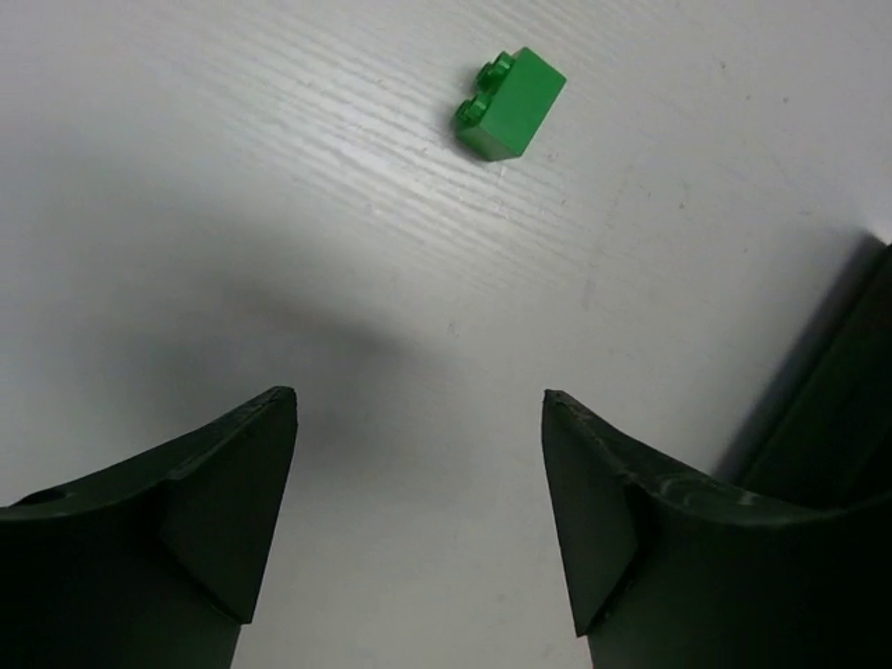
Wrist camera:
Should you shift left or right to be lined up with the small green studded plastic brick near (x=519, y=87)? Right
What's the depth of the small green studded plastic brick near (x=519, y=87) in this frame? 189 millimeters
